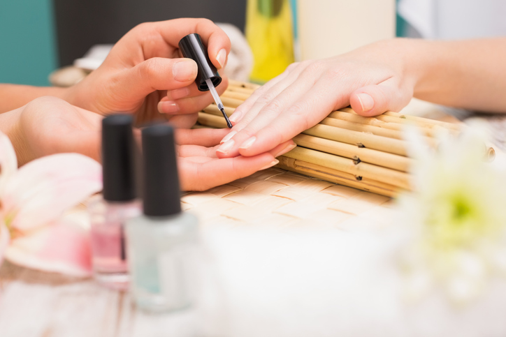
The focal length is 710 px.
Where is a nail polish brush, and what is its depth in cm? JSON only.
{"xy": [203, 68], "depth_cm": 50.0}
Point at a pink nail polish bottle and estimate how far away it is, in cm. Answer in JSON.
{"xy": [114, 202], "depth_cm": 32.4}
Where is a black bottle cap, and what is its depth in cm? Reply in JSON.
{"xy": [160, 171], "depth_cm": 30.3}
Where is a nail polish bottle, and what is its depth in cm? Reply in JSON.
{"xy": [161, 231], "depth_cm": 30.1}
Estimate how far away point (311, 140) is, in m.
0.464
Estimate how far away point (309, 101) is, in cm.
47.1
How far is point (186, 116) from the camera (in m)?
0.539
